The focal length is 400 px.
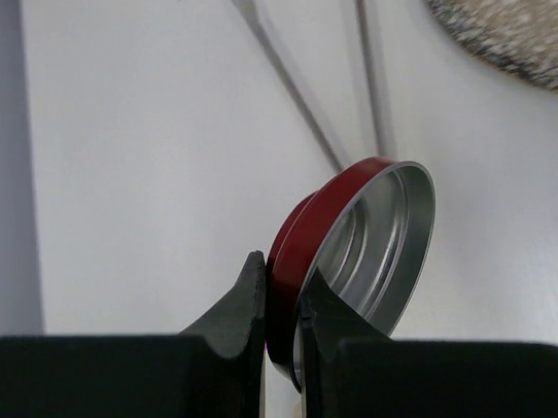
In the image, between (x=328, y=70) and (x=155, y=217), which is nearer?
(x=328, y=70)

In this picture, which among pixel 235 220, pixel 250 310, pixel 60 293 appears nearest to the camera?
pixel 250 310

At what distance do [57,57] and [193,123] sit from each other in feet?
0.826

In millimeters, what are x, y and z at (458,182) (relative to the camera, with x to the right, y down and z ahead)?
(125, -18, 275)

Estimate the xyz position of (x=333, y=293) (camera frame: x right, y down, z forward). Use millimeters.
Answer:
(14, 23, 106)

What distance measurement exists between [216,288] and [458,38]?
27.7cm

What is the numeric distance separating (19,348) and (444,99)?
30.0cm

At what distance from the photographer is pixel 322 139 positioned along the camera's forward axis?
12.85 inches

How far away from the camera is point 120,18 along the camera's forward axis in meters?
0.459

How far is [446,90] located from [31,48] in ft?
1.749

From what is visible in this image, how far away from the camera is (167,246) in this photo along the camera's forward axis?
0.400 metres

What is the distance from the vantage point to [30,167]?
0.548m

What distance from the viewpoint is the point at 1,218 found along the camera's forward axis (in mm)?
510

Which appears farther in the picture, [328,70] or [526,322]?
[328,70]

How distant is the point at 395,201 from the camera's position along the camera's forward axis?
158mm

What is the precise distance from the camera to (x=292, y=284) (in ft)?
0.355

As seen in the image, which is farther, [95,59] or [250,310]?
[95,59]

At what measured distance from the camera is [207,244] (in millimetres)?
376

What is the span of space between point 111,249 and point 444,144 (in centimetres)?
34.9

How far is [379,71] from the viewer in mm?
308

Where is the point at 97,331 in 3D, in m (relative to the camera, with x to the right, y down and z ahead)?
(-0.198, 0.133, 0.440)

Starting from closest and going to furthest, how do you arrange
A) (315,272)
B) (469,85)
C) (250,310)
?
(250,310), (315,272), (469,85)

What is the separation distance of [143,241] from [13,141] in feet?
0.899
